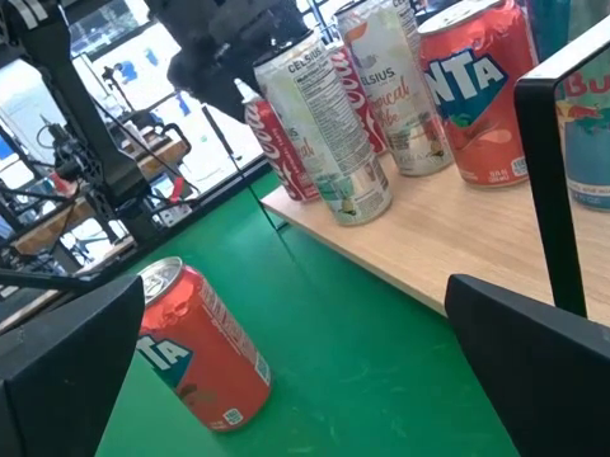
Based on the hand-eye camera, up or down to aim at the red Coca-Cola can at (261, 116)?
It has to go up to point at the red Coca-Cola can at (261, 116).
In which lateral direction, left or right, does the red Coca-Cola can at (261, 116) sit relative to the gripper?
Left, judging by the image.
Tell me the along-axis distance from the gripper's tips to the white can at (295, 71). (in m)
About 0.216 meters along the axis.
